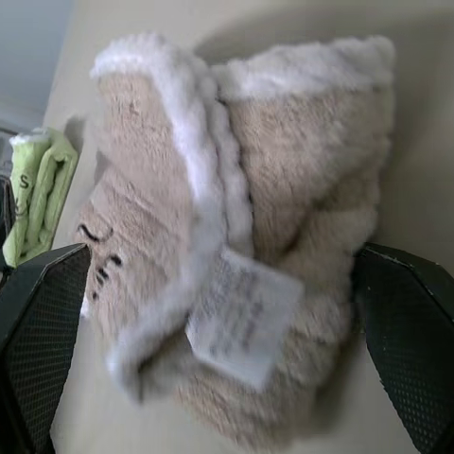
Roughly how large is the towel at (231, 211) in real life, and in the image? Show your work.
Actual size ≈ 8.9 cm
Edges: (212, 425), (245, 59)
Size in the image = √((245 − 212)² + (425 − 59)²) = 367 px
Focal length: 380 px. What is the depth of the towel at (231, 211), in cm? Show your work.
Distance = focal length × actual size / size in the image = 380 × 8.9 / 367 = 9.2 cm
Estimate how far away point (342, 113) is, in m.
0.08
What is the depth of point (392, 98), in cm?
7.9
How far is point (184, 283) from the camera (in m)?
0.09
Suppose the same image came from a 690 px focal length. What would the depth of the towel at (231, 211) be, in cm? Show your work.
Distance = focal length × actual size / size in the image = 690 × 8.9 / 367 = 16.7 cm
